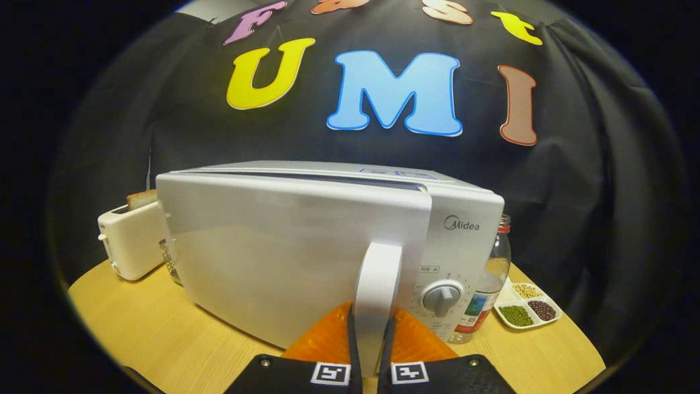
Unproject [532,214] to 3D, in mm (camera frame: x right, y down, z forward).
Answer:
(520, 39, 467)

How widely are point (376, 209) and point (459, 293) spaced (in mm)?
131

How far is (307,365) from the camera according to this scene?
0.062 metres

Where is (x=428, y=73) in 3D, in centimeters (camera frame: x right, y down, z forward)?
(19.8, -39.5, 48.1)

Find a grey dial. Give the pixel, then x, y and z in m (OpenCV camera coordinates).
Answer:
(442, 298), at (0.080, 0.101, 0.161)

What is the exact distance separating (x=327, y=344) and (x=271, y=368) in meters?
0.033

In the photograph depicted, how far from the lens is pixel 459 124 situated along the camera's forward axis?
0.490m

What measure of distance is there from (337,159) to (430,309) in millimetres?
477

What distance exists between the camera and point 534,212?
464mm

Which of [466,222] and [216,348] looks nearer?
[466,222]

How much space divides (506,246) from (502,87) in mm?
569

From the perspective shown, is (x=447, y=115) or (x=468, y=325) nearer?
(x=468, y=325)

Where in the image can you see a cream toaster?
[130, 238]

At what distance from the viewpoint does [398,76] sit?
19.68 inches

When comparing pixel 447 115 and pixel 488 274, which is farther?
pixel 447 115

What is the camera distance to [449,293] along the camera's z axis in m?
0.161

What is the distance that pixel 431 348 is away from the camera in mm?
72

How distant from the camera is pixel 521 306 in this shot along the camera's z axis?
25.6 centimetres

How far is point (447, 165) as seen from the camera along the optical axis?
1.693ft
